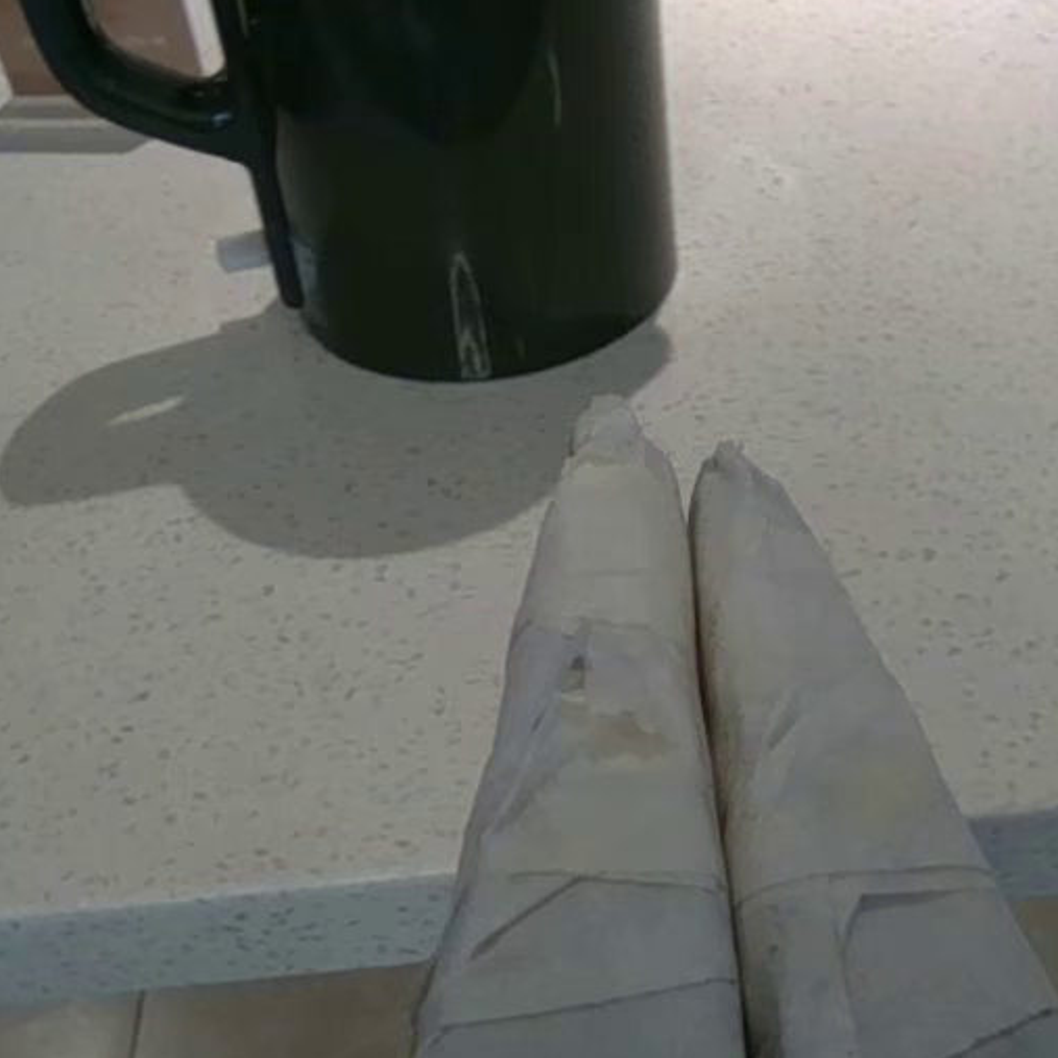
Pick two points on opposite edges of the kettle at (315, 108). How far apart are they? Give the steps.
Actual size ≈ 18.0 cm
Edge pixels: (86, 108), (666, 108)
Size in the image = 666 - 86 = 580 px
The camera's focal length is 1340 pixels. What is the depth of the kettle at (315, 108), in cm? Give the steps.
Depth = focal length · actual size / size in the image = 1340 · 18.0 / 580 = 41.6 cm
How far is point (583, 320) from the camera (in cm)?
44.4
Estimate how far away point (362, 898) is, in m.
0.316
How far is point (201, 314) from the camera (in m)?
0.491
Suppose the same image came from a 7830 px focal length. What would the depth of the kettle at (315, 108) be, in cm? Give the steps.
Depth = focal length · actual size / size in the image = 7830 · 18.0 / 580 = 243.0 cm
